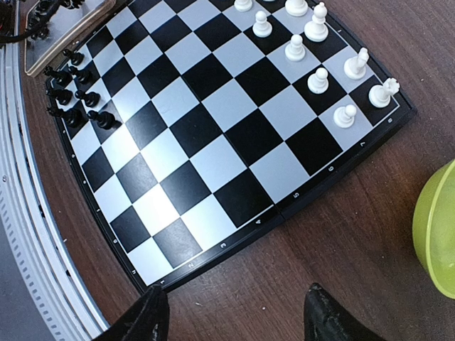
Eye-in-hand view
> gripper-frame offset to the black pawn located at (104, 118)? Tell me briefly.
It needs 11.4 centimeters left, 5.1 centimeters up and 12.9 centimeters forward.
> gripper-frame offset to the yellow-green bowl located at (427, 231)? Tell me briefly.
It needs 12.3 centimeters right, 0.5 centimeters up and 2.7 centimeters forward.
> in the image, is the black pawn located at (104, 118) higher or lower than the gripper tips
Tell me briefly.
The black pawn located at (104, 118) is higher in the image.
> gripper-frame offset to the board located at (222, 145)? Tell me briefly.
It needs 0.9 centimeters left, 3.2 centimeters up and 10.7 centimeters forward.
